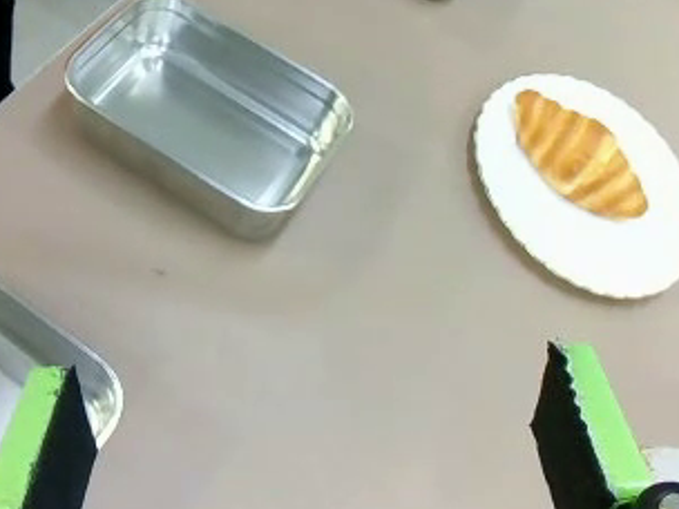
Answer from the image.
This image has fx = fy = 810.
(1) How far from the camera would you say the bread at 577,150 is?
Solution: around 65 cm
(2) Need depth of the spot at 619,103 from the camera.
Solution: around 73 cm
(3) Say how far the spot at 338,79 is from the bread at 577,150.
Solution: around 21 cm
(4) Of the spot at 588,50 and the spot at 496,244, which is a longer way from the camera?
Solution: the spot at 588,50
